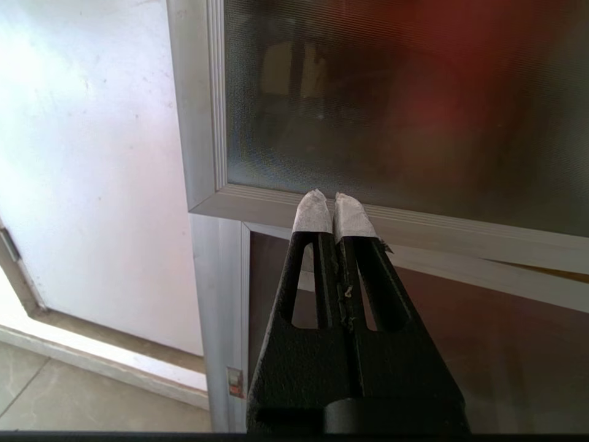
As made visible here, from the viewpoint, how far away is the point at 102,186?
0.754 metres

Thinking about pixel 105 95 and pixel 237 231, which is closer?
pixel 237 231

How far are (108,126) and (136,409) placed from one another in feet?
2.732

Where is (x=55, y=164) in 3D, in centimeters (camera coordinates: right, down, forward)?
(-45.5, -10.8, 75.4)

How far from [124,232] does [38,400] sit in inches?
26.25

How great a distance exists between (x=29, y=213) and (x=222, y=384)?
1.957 feet

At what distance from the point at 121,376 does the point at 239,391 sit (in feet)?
2.230

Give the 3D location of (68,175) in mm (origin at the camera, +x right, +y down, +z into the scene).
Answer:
(-435, -88, 763)

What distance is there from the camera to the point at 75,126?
68.6 centimetres

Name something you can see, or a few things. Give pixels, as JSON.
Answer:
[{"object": "door", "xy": [454, 110]}, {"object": "shorter dark panel", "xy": [485, 356]}]

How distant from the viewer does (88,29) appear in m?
0.572

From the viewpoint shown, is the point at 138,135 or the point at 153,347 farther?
the point at 153,347

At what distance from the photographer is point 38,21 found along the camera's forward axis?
0.586 metres

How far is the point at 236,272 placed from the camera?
45.8cm

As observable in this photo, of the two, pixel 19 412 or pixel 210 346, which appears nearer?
pixel 210 346

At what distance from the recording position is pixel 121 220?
0.798m

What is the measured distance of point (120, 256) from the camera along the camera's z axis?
2.860 feet

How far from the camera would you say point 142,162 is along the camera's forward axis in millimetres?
693
